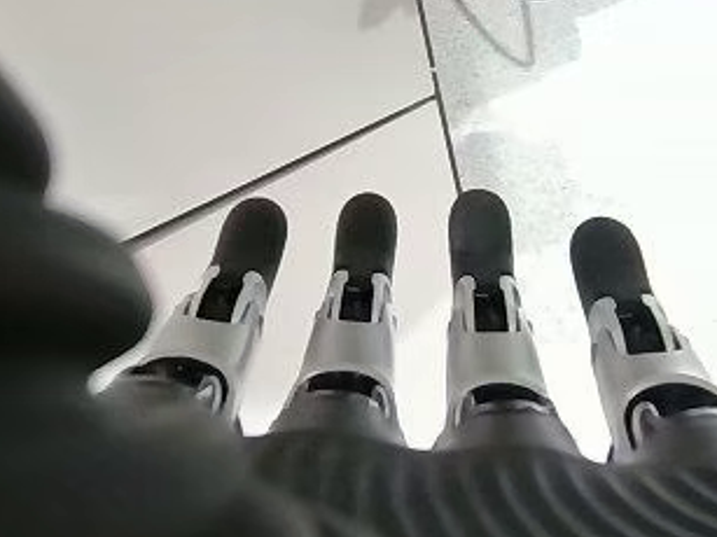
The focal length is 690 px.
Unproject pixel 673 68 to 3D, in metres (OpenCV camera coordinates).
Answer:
(0.244, -0.155, 0.522)

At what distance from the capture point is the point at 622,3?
522 mm

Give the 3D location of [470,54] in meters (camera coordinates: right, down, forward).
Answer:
(0.098, -0.187, 0.589)

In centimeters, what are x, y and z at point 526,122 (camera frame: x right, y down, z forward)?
(14.5, -12.7, 58.7)

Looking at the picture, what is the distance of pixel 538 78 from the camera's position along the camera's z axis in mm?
571

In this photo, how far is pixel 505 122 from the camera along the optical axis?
1.957 ft

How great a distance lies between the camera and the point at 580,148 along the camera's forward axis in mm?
575

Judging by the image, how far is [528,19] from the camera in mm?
558

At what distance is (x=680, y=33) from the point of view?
511 millimetres

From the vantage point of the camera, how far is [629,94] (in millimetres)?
544

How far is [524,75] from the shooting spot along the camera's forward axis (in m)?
0.575

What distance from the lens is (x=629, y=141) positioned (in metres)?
0.556
